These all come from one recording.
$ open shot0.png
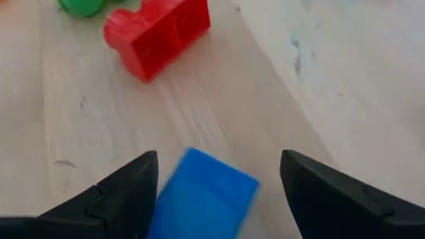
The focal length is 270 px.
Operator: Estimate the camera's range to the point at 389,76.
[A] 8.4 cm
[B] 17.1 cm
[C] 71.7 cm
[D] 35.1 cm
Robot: B
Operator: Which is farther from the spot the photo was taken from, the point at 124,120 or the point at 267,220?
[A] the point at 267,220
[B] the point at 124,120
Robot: B
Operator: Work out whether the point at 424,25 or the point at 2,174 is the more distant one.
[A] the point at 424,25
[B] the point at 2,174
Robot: A
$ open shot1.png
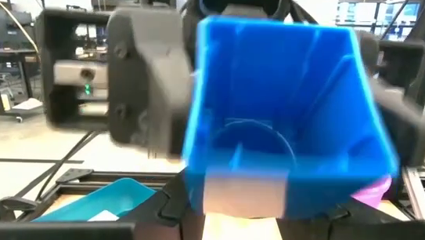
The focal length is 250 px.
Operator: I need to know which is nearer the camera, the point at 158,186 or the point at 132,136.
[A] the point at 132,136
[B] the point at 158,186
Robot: A
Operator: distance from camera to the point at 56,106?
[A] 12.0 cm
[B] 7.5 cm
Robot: A
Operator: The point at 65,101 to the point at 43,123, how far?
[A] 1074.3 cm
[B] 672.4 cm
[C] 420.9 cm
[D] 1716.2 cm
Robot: C
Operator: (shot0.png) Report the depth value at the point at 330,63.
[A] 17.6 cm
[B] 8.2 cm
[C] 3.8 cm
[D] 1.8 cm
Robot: A
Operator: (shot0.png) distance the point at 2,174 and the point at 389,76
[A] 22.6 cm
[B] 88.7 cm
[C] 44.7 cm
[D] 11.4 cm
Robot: A
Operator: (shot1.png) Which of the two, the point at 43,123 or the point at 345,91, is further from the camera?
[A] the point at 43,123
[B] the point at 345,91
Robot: A
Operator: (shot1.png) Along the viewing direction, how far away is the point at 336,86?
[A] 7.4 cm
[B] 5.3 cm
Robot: A
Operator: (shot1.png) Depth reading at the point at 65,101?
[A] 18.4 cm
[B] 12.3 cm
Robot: B
